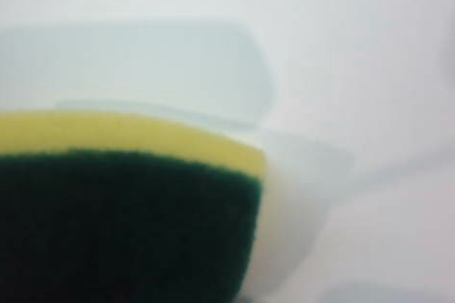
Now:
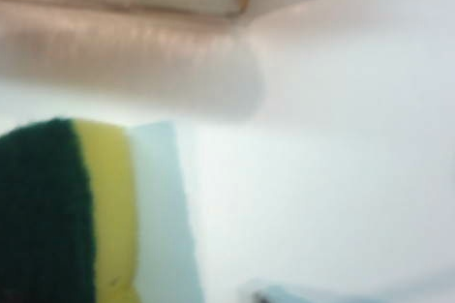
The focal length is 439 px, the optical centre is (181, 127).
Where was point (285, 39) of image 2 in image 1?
out of view
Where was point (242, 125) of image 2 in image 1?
out of view
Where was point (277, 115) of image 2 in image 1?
out of view
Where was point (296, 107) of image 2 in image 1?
out of view
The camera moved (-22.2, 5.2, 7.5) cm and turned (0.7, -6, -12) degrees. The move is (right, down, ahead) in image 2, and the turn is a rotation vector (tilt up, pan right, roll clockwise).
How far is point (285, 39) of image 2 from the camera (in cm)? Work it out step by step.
In image 1: out of view, so can't triangulate
Depth ≈ 10.8 cm
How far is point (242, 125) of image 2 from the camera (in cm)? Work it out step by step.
In image 1: out of view, so can't triangulate
Depth ≈ 11.0 cm
